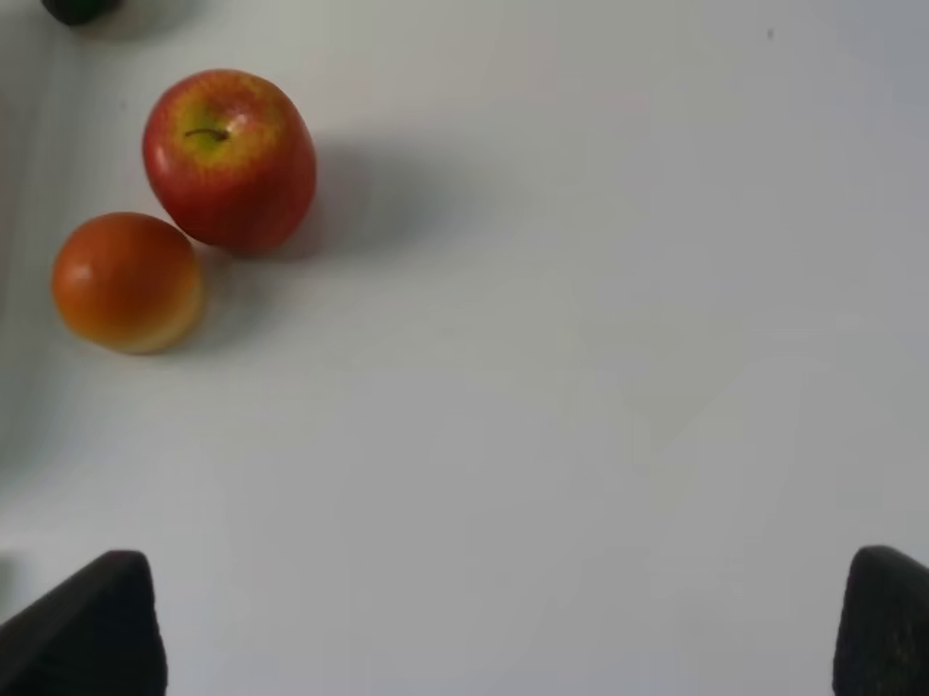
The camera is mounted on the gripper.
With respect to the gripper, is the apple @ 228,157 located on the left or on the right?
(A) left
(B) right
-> A
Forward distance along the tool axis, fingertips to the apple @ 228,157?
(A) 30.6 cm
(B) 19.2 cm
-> A
